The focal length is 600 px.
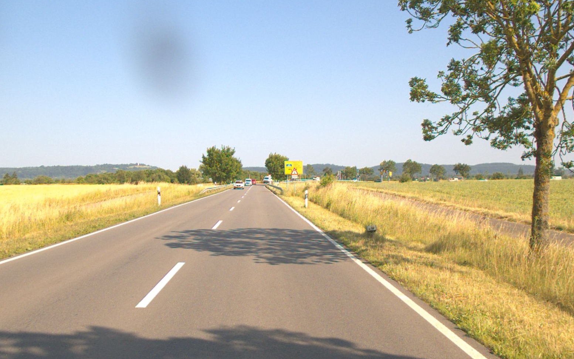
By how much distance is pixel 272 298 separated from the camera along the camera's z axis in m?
7.93

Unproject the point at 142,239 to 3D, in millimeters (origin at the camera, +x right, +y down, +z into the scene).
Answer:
(-3833, 1511, 15734)

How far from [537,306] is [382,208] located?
1761cm

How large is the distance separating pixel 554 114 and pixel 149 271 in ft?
25.8

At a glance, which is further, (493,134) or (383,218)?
(383,218)

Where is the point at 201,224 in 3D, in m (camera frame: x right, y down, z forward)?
(-3.02, 1.52, 20.97)

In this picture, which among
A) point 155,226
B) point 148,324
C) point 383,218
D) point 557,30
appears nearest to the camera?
point 148,324

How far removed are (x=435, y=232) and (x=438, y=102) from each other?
8.02 m

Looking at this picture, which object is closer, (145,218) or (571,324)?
(571,324)

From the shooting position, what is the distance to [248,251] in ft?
43.1

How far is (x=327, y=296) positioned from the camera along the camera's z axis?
8.02 meters

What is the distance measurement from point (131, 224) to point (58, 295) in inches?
514

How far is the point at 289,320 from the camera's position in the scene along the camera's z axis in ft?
21.7

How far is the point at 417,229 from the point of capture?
61.4 ft

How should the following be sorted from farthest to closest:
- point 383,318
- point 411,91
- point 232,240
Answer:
point 232,240
point 411,91
point 383,318

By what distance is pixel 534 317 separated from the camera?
684 centimetres

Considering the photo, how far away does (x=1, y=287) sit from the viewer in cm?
853

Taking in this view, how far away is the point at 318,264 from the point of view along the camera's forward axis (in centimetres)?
1103

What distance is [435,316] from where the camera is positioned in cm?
689

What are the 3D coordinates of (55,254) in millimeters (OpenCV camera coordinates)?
(-4801, 1482, 12277)

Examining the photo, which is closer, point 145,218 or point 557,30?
point 557,30

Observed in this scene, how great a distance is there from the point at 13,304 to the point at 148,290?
1.75 metres

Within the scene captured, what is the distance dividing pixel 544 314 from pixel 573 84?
5493 mm
